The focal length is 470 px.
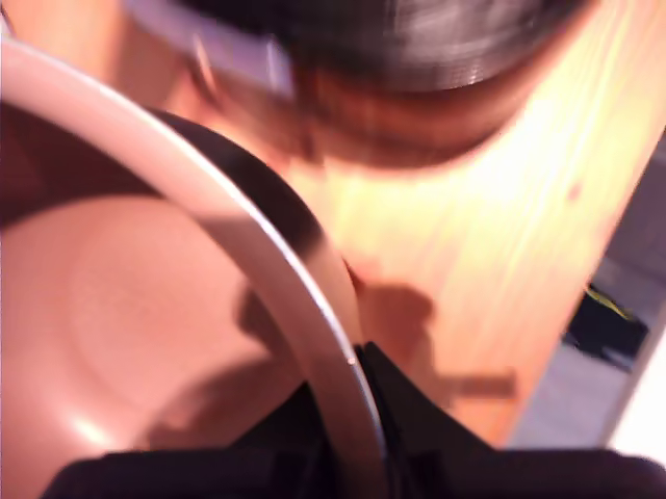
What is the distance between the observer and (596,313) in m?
0.966

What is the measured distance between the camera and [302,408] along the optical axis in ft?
0.308

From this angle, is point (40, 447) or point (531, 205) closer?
point (40, 447)

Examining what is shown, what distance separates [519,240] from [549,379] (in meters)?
0.917

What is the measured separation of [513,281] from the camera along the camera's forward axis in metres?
0.337

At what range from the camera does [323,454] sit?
8.6cm

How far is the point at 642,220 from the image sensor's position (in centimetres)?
90.6

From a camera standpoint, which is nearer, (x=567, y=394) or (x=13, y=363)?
(x=13, y=363)

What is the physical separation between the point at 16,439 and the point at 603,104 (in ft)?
1.181

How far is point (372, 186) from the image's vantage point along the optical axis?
34.3 cm

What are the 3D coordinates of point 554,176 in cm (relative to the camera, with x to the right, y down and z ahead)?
(14.9, -4.9, 32.4)

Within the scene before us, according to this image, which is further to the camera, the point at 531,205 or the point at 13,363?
the point at 531,205

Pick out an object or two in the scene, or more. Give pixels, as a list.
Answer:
- cooker (417, 42)

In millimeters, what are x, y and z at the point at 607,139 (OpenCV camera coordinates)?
(180, -72, 316)

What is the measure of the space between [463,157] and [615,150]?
9.8 cm

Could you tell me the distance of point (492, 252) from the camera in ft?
1.104

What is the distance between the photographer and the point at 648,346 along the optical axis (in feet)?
1.045
